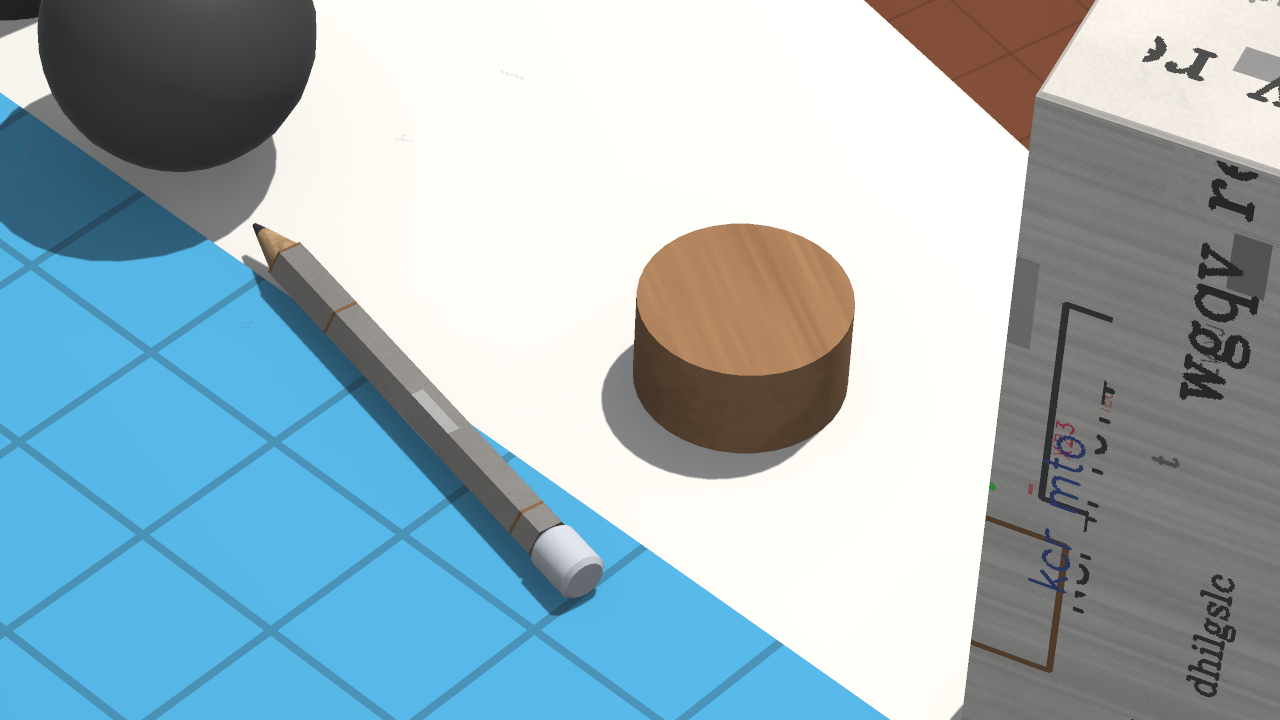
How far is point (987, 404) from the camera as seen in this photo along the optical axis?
104.1 cm

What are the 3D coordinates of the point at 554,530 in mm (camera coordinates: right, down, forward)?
(-16, 32, 997)

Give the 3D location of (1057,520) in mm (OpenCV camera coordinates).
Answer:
(73, 28, 909)

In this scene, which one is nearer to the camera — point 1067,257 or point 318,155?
point 1067,257

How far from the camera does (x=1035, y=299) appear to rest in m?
0.877

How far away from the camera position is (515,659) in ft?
3.237

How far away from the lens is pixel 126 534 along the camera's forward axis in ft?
3.300

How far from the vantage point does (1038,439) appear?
0.898 metres

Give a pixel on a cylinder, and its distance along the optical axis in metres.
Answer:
[743,338], 1.021 metres

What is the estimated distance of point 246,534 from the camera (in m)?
1.007

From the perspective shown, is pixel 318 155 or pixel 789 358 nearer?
pixel 789 358

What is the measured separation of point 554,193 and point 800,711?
0.150 m

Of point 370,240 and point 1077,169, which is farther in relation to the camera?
point 370,240

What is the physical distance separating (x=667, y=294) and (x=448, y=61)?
0.343ft

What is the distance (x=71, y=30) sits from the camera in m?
1.046

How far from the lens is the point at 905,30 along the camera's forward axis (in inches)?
88.21

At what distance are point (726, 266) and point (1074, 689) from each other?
0.460ft

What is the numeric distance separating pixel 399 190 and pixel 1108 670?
8.67 inches
